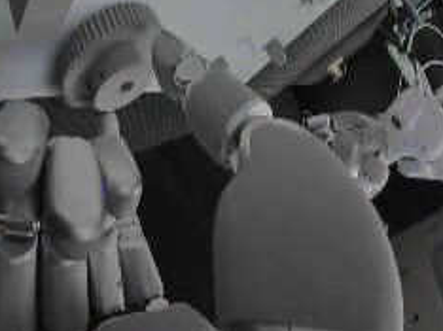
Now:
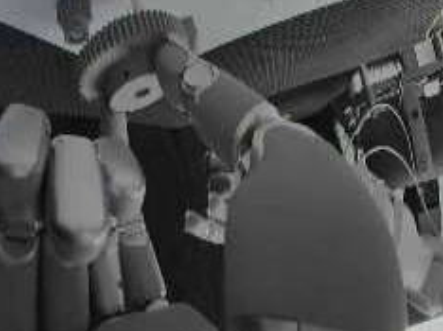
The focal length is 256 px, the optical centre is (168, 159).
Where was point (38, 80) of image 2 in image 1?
[173, 118]
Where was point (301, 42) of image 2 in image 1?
[344, 8]
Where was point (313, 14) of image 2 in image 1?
out of view
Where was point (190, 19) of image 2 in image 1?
[276, 39]
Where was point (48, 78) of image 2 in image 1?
[179, 114]
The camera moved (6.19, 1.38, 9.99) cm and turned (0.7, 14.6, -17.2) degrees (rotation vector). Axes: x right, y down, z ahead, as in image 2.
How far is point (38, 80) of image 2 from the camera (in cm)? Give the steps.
Same point in image 1: (173, 118)
Lens distortion: too large to triangulate
Depth ≈ 22.9 cm
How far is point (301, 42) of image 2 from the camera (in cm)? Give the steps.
Same point in image 1: (344, 8)
Lens distortion: too large to triangulate
Depth ≈ 31.5 cm
